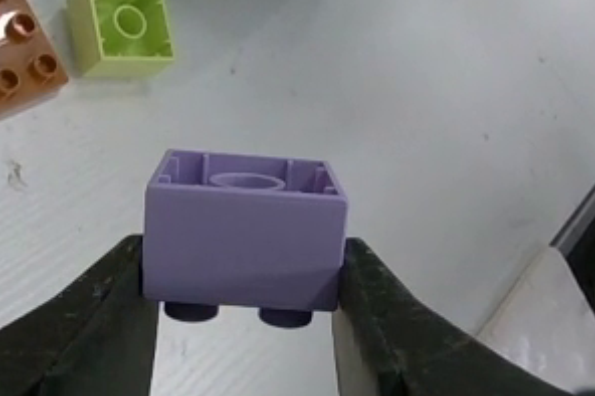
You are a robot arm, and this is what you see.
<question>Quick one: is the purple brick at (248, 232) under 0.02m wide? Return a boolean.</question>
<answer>false</answer>
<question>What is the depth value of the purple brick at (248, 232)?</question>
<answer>12.6cm</answer>
